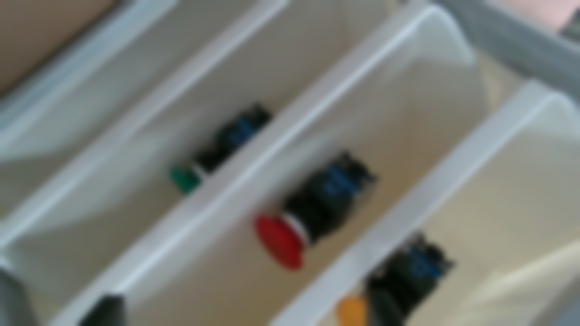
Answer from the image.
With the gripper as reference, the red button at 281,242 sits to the right.
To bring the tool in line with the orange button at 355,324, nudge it right.
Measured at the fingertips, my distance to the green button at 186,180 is 12 cm.
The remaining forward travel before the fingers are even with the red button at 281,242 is 7 cm.
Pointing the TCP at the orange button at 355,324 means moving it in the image down.
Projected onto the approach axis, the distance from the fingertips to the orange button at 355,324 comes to 6 cm.
